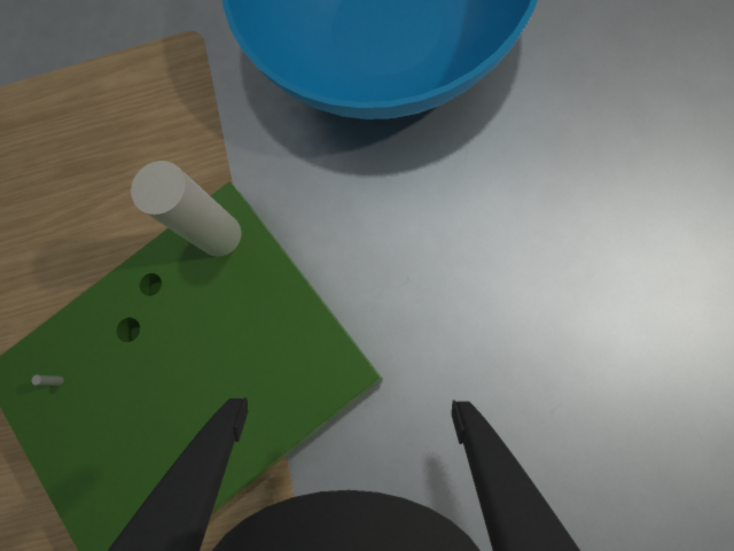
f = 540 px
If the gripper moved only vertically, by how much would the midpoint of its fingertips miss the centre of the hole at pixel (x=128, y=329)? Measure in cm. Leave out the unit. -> 13
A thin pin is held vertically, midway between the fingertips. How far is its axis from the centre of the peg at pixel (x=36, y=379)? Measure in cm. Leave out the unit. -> 16
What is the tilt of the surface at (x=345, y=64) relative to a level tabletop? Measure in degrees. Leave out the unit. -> 5
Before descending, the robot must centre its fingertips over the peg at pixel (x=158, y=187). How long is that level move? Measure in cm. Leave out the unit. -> 12
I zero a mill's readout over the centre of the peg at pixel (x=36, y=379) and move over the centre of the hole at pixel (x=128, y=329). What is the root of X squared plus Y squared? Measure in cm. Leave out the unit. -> 4
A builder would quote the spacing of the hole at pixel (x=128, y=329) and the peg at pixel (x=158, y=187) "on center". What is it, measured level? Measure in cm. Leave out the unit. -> 7
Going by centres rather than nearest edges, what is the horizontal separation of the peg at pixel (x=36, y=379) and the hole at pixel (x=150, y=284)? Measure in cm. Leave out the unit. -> 6
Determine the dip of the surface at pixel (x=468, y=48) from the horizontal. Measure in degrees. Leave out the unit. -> 34
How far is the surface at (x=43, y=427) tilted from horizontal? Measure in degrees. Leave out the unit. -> 0
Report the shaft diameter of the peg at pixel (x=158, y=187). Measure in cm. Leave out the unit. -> 2
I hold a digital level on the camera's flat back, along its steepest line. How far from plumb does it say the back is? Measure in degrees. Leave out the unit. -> 76
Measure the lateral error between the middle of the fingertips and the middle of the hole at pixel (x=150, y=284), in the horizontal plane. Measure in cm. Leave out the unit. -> 13
